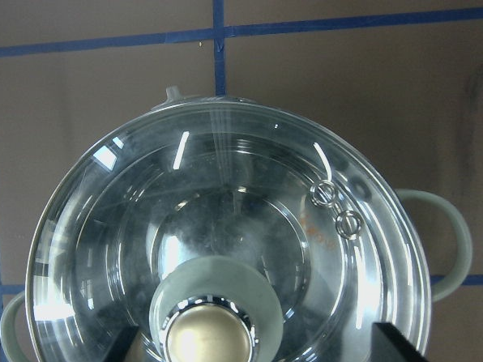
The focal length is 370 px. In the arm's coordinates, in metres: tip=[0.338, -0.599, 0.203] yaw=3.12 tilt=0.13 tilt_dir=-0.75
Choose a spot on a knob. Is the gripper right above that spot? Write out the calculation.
Knob: pixel (208, 344)
Spot straight below the gripper: (254, 322)
Offset right in the image ≈ -0.020 m
Offset up in the image ≈ -0.007 m
Image right, in the arm's axes = (cos(yaw), sin(yaw)) = (cos(3.12), sin(3.12)) = (-1.000, 0.022)
Image up, in the arm's axes = (-sin(yaw), cos(yaw)) = (-0.022, -1.000)
Move = offset right × image right + offset up × image up = -0.020 × (-1.000, 0.022) + (-0.007) × (-0.022, -1.000) = (0.020, 0.007) m
New position = tip + move = (0.338, -0.599) + (0.020, 0.007) = (0.358, -0.592) m
Length of the move = √(0.020² + 0.007²) = 0.021 m
Lined up (within 0.02 m)? 0.021 ≥ 0.02, so no
